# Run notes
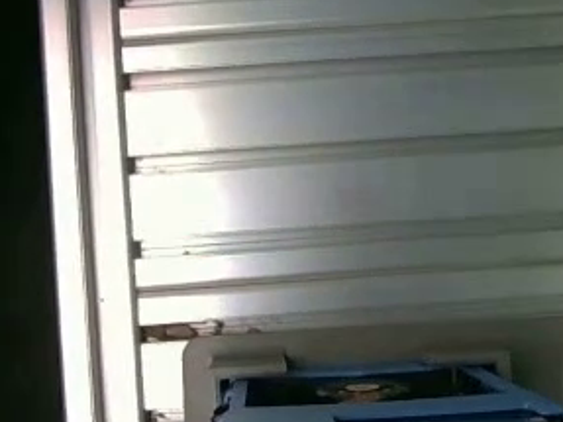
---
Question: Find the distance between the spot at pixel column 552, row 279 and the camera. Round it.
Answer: I'd say 37 cm.

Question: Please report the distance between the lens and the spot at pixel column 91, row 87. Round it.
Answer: Its depth is about 37 cm.

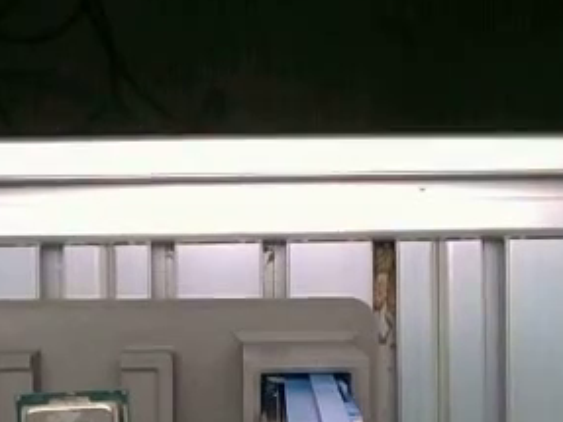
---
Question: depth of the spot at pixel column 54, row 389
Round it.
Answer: 26 cm, roughly.

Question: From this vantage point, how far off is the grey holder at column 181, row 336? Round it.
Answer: Somewhere near 27 cm.

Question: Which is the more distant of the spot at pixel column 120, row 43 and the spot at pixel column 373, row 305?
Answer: The spot at pixel column 120, row 43 sits farther back.

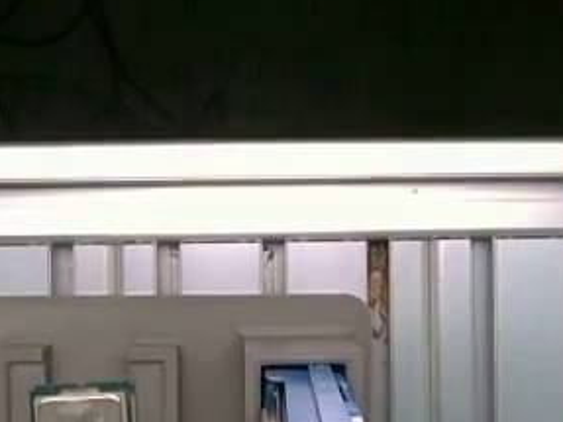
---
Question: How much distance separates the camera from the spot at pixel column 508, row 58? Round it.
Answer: It's roughly 113 cm from the lens.

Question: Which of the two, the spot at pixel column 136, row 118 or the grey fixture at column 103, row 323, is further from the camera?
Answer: The spot at pixel column 136, row 118, I'd say.

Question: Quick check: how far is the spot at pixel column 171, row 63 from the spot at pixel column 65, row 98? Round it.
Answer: Somewhere around 16 cm.

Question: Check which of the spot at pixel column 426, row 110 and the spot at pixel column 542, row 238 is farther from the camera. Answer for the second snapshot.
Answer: My answer is the spot at pixel column 426, row 110.

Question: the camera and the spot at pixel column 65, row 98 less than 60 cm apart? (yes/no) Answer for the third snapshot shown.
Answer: No.

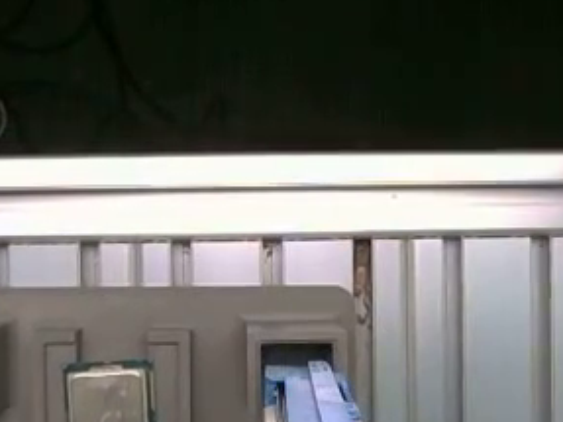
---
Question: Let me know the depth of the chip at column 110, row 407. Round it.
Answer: Looks like 31 cm.

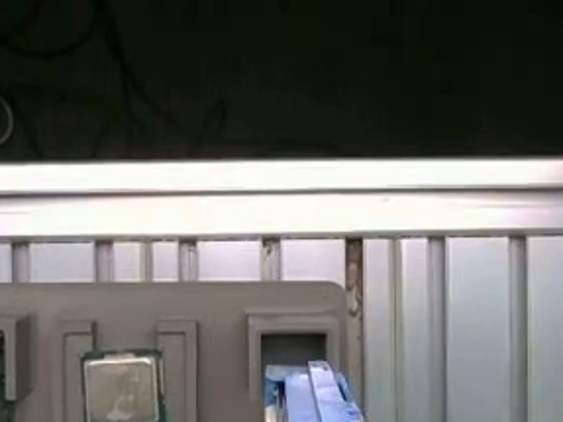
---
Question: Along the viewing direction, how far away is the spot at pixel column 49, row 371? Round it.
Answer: I'd estimate 35 cm.

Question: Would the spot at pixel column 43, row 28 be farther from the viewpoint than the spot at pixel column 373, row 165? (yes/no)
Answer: Yes.

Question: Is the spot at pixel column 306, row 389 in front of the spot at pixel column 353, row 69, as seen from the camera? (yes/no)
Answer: Yes.

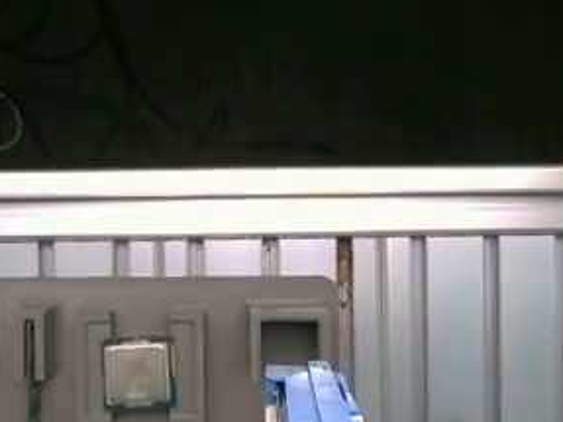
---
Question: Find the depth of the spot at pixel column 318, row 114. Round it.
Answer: About 125 cm.

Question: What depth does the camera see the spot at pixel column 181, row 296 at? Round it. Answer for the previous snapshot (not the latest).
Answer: 36 cm or so.

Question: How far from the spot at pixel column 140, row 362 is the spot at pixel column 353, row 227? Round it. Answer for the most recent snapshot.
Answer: I'd say 13 cm.

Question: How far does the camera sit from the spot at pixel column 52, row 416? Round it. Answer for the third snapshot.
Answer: The spot at pixel column 52, row 416 sits about 27 cm away.

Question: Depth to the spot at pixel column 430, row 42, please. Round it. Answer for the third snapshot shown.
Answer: Close to 113 cm.

